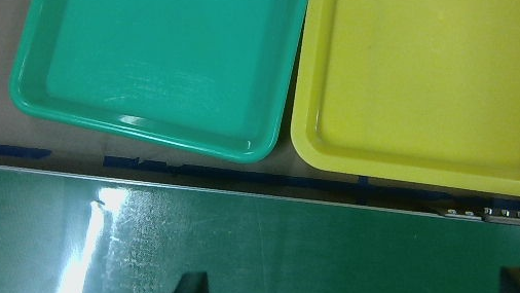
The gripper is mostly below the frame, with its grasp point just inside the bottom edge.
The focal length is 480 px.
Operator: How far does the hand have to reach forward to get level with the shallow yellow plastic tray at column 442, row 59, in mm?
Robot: About 318 mm.
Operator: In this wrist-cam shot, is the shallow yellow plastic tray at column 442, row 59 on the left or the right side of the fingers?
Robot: Right, judging by the image.
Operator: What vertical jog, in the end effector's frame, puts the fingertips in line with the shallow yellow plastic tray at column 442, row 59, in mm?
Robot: It's 71 mm up in the gripper's frame.
